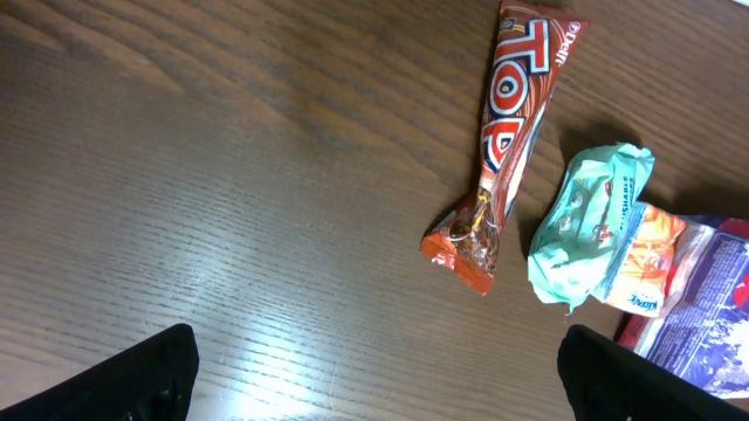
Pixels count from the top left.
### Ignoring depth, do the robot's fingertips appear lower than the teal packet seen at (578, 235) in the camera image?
yes

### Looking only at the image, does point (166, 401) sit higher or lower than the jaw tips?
lower

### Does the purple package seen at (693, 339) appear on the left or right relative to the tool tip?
right

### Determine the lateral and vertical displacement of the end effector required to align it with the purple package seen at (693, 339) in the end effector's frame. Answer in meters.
right by 0.226 and down by 0.128

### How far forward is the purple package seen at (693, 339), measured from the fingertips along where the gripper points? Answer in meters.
0.131

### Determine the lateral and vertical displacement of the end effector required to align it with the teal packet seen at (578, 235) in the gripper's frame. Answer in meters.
right by 0.131 and down by 0.050

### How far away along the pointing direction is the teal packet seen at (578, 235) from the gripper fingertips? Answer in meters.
0.144

